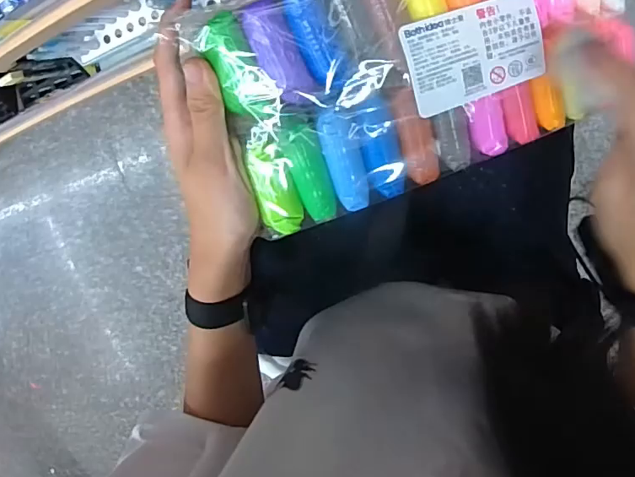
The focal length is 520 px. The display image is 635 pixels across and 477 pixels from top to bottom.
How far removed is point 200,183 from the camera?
0.283 m

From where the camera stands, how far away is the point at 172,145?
0.284 m

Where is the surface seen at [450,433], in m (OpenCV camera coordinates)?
(0.069, 0.110, 0.264)

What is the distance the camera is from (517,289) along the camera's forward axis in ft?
1.375

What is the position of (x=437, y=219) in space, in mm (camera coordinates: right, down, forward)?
(92, -14, 392)

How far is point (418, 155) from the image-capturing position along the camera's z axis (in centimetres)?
29.1

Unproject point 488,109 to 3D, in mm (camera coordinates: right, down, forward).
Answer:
(102, -75, 289)

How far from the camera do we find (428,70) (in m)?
0.259

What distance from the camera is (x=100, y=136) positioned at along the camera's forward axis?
2.509 ft

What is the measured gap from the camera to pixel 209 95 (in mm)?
263

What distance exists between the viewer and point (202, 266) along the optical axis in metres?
0.313

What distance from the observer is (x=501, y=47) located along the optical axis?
26.0cm
